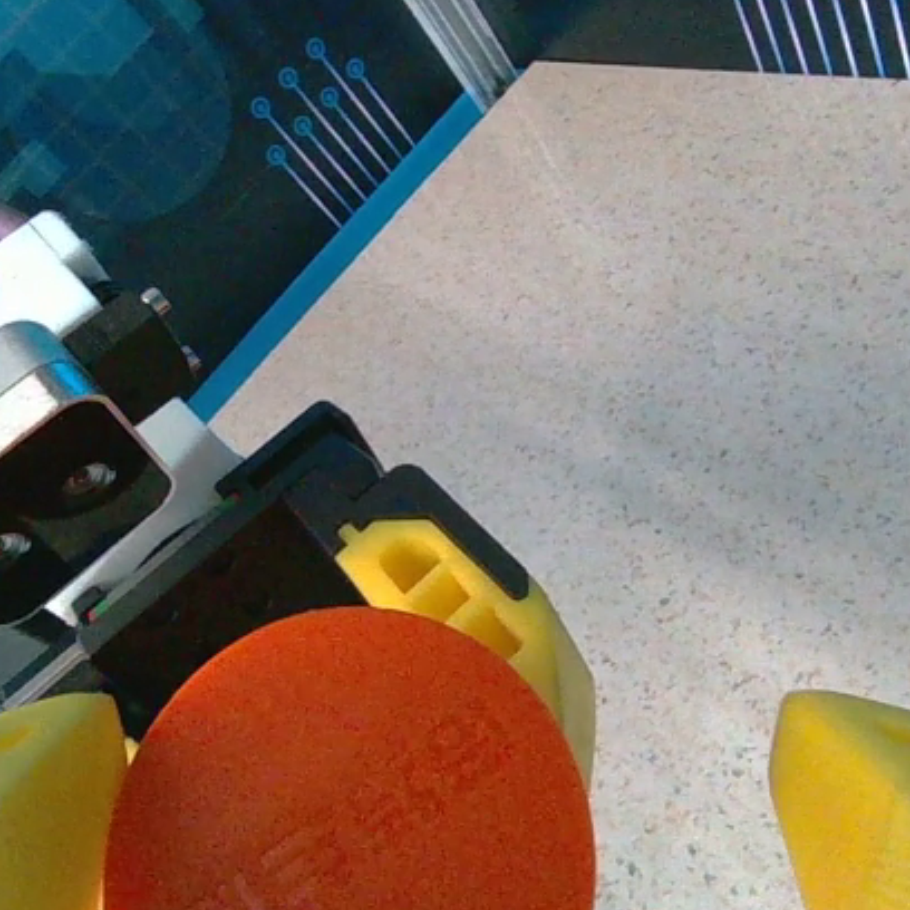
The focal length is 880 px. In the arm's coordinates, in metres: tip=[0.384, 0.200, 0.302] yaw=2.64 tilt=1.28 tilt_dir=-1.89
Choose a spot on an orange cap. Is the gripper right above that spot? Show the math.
Orange cap: pixel (353, 783)
Where the gripper would land: (446, 736)
Offset right in the picture ~ -0.007 m
Offset up in the picture ~ -0.006 m
Picture right, in the arm's axes = (cos(yaw), sin(yaw)) = (cos(2.64), sin(2.64)) = (-0.877, 0.481)
Picture up, in the arm's axes = (-sin(yaw), cos(yaw)) = (-0.481, -0.877)
Move = offset right * picture right + offset up * picture up = -0.007 * (-0.877, 0.481) + (-0.006) * (-0.481, -0.877) = (0.009, 0.002) m
New position = tip + move = (0.384, 0.200) + (0.009, 0.002) = (0.393, 0.202) m
Distance to move = sqrt(0.009**2 + 0.002**2) = 0.009 m
Lined up (within 0.02 m)? 0.009 < 0.02, so yes
